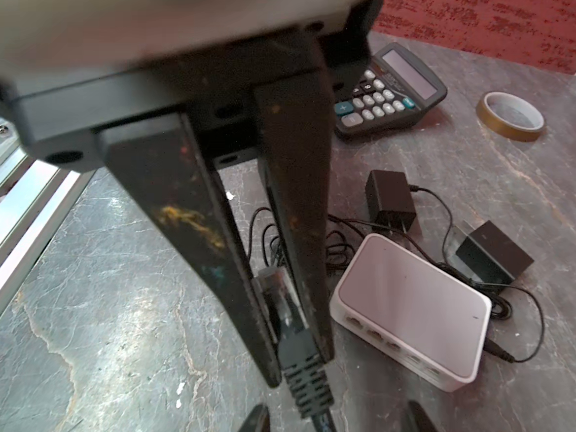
A caption banner slides in from one edge of the photo. From which edge, top or bottom, must it come to cover the black adapter at (390, 201) before the calculator at (400, 89)?
Answer: bottom
Were the photo printed and hung upside down on a wall, which of the calculator at (400, 89) or the black adapter at (390, 201) would be seen nearer the floor?
Answer: the calculator
